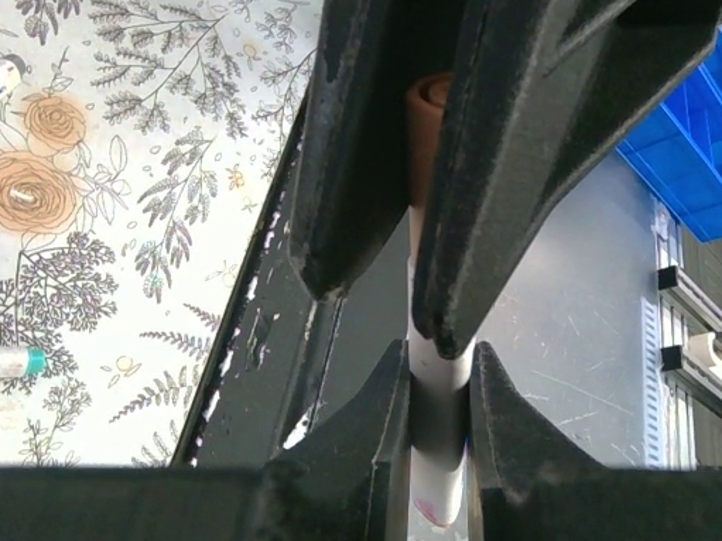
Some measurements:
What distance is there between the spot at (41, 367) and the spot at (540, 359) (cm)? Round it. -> 38 centimeters.
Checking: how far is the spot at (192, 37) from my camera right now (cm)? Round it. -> 39 centimeters.
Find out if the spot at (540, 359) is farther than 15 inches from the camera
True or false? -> True.
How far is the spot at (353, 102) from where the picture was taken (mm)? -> 71 millimeters.
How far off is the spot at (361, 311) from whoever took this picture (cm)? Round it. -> 41 centimeters.
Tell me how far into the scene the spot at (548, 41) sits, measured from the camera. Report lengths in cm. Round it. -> 6 centimeters.
